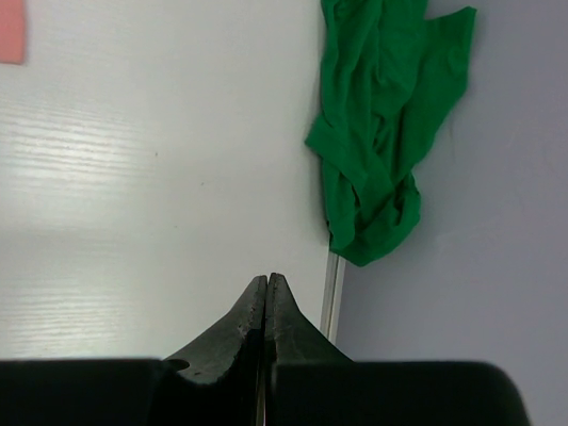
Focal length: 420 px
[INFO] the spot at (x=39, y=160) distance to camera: 25.9 centimeters.
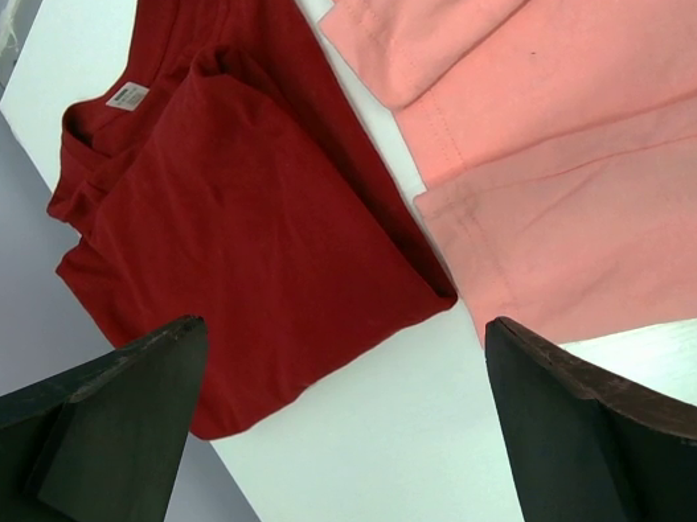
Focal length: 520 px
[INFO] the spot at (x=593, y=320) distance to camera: 23.7 centimeters.
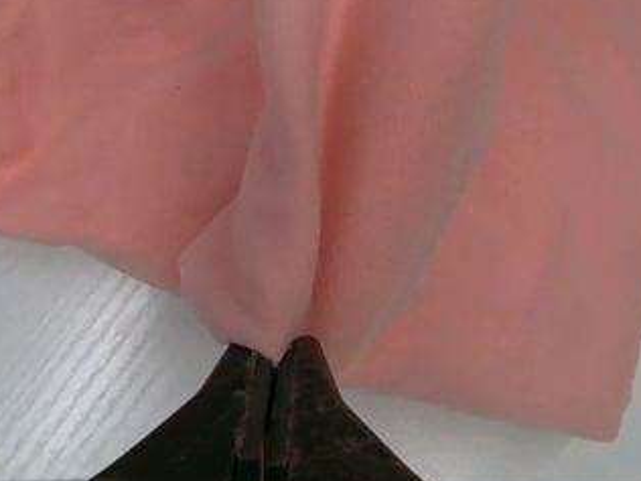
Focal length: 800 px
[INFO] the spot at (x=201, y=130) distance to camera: 24.4 centimeters.
